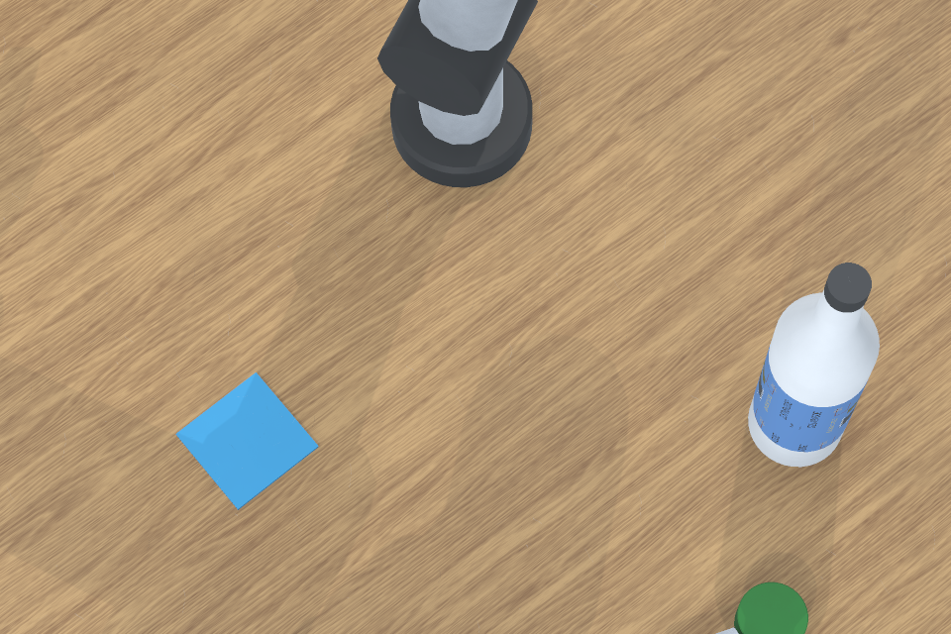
sensor-to-tile near (247, 441) distance: 1.79 m
the bottle near (815, 370) z distance from camera: 1.59 m
the spot at (775, 364) camera distance: 1.63 m
range to the spot at (447, 185): 1.86 m
